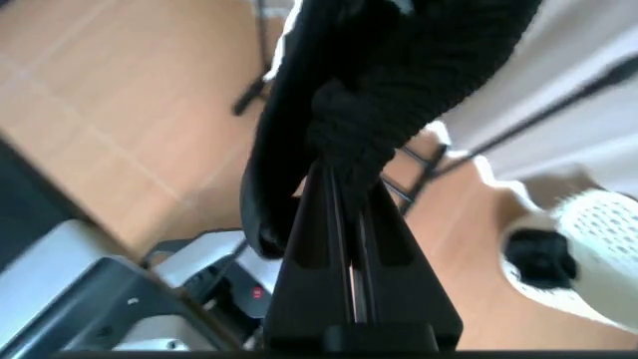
The point at <600, 142> is at a depth of 0.85 metres.
The Euclidean distance from the point at <18, 115> to the point at <37, 269> measures 1.32 metres.
The point at <486, 306> is at a depth of 1.21 metres.
The straight-line distance between the point at <488, 332> and the point at <600, 142> is 0.75 metres.
Looking through the camera, the point at <471, 148> is about 1.25 metres away.
The distance from the camera to the point at <224, 49> is 1.39 metres.
